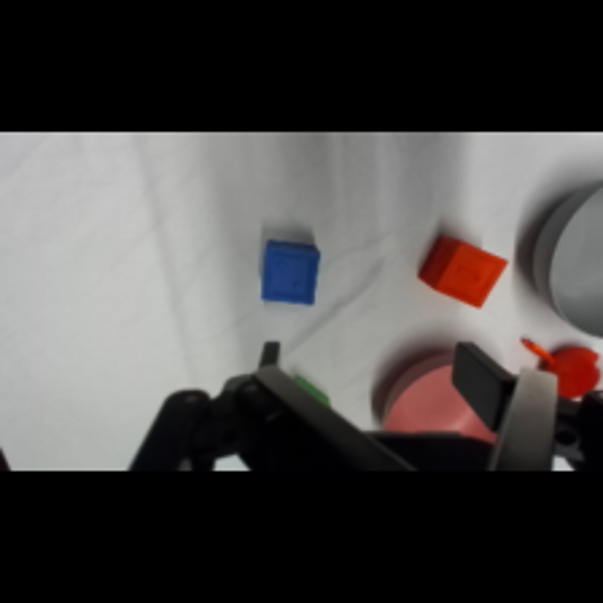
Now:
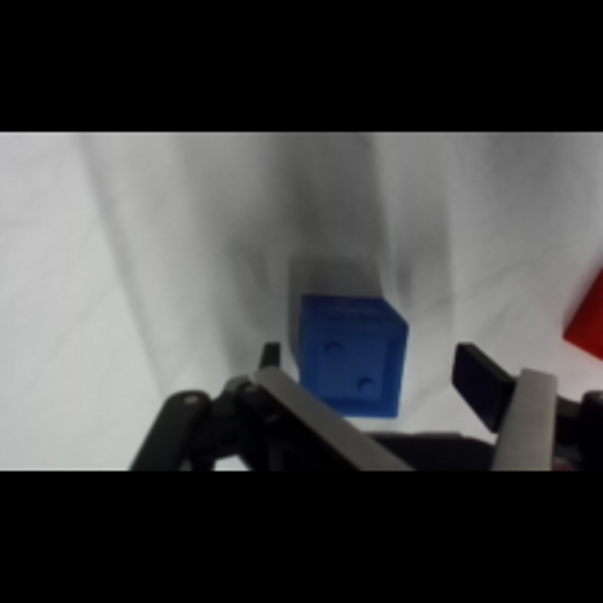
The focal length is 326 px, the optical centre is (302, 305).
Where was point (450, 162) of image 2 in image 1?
[353, 170]
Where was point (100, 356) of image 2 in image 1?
[143, 270]
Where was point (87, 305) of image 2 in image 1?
[139, 237]
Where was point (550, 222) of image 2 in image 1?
[408, 208]
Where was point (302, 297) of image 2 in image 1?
[268, 241]
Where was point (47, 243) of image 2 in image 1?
[119, 197]
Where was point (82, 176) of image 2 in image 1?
[145, 159]
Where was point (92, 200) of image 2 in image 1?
[149, 174]
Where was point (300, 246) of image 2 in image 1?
[268, 211]
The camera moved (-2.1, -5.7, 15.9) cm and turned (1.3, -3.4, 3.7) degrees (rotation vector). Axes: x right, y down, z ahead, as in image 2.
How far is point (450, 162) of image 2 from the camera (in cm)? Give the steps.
In image 1: (353, 170)
Lens distortion: small
Without the rotation = (353, 170) rotated by (-1.3, 3.4, -3.7) degrees = (364, 174)
Shift in x = 364 - 450 = -86 px
Pixels from centre = 364 - 302 = 62 px
Depth = (focal length × move right - pixels from centre × move ahead) / shift = (326 × (-2.1) - 62 × 15.9) / (-86) = (-684.6 - 985.8) / (-86) = -1670.4 / (-86) = 19.4 cm
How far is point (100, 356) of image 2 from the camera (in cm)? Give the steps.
In image 1: (143, 270)
Lens distortion: small
Without the rotation = (143, 270) rotated by (-1.3, 3.4, -3.7) degrees = (165, 288)
Shift in y = 288 - 356 = -68 px
Pixels from centre = 288 - 305 = -17 px
Depth = (focal length × move down - pixels from centre × move ahead) / shift = (326 × (-5.7) - (-17) × 15.9) / (-68) = (-1858.2 - (-270.3)) / (-68) = -1587.9 / (-68) = 23.4 cm
